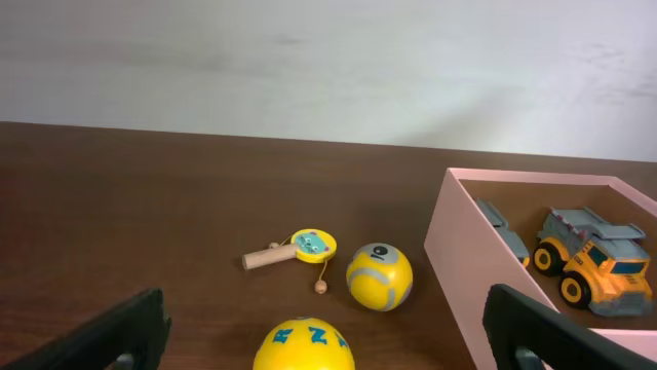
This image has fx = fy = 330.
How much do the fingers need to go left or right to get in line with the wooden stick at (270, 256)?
5.8 cm to the left.
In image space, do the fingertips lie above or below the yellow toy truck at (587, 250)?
Below.
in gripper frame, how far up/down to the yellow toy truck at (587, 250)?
11.8 cm down.
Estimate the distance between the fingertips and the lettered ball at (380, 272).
18.7 cm.
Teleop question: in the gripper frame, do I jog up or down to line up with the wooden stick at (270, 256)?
Down.
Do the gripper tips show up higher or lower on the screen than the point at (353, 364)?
Higher.
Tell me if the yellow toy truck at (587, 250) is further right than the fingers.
Yes.
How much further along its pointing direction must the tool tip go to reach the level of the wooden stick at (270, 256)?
19.6 cm.
